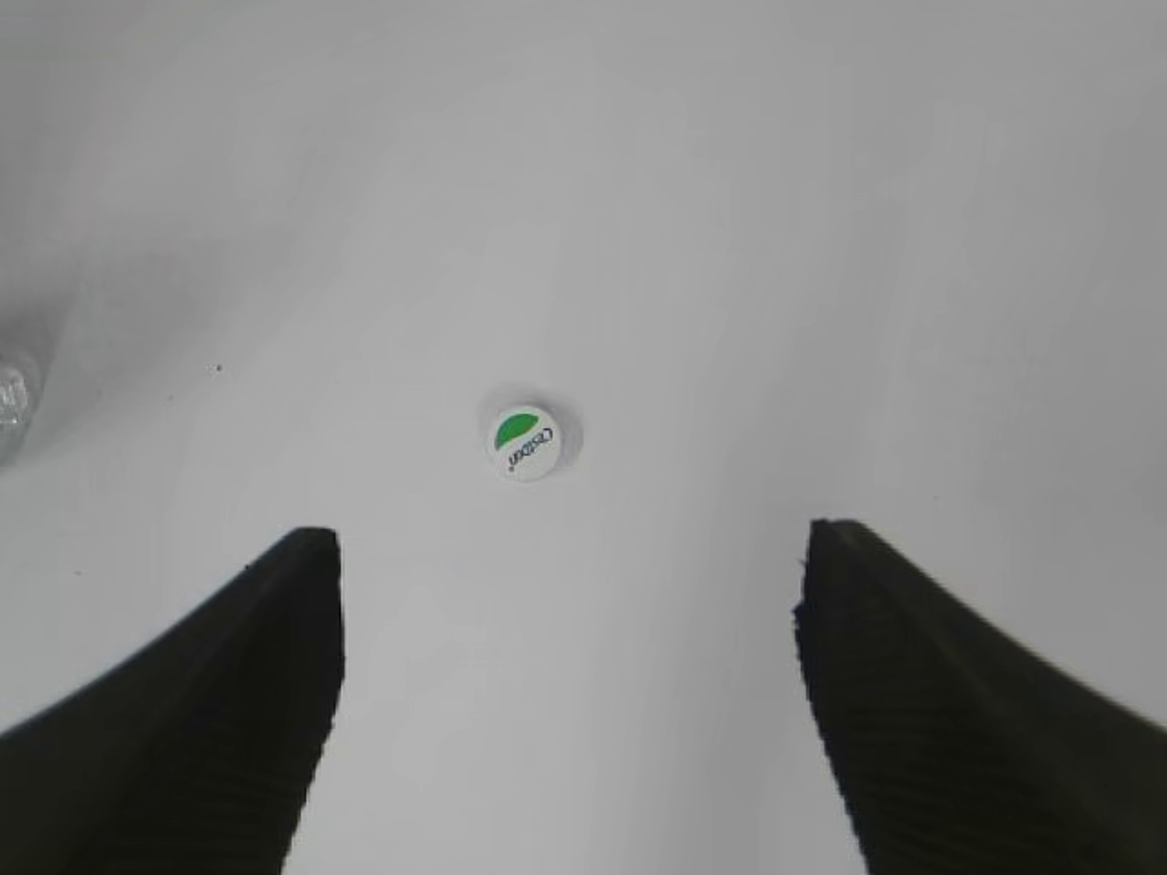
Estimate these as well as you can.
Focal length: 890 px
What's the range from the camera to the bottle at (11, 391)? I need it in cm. 34.7 centimeters
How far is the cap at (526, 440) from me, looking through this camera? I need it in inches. 13.7 inches
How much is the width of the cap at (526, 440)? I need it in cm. 2.9 centimeters
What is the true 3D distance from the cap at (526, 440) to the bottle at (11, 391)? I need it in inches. 7.8 inches
